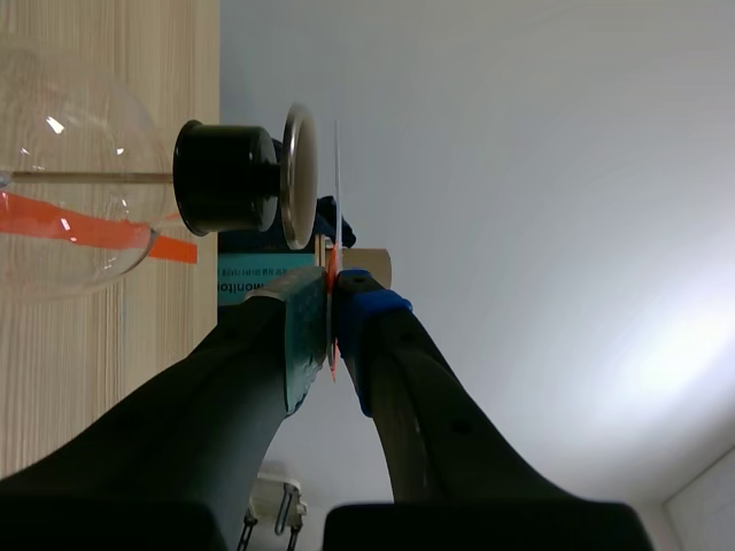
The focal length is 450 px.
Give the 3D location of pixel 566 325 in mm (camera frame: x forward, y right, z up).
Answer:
(1393, 599, -163)

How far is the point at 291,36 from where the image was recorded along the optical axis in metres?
0.851

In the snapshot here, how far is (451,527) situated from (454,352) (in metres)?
1.498

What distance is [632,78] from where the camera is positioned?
0.897m

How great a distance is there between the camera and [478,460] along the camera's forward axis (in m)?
0.060

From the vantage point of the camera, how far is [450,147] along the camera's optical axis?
3.289 ft

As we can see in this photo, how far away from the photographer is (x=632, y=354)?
4.875ft

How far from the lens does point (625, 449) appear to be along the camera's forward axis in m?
1.944

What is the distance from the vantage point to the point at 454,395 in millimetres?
73

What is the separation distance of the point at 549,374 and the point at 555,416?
0.982 ft

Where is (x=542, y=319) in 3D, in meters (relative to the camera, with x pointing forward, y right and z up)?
(1.379, 0.517, -0.143)

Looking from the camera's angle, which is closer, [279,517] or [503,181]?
[503,181]

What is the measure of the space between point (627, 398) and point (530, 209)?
1017mm

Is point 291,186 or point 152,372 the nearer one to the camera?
point 291,186

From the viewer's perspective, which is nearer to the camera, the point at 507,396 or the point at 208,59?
the point at 208,59

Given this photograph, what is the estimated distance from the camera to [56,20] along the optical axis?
0.252m

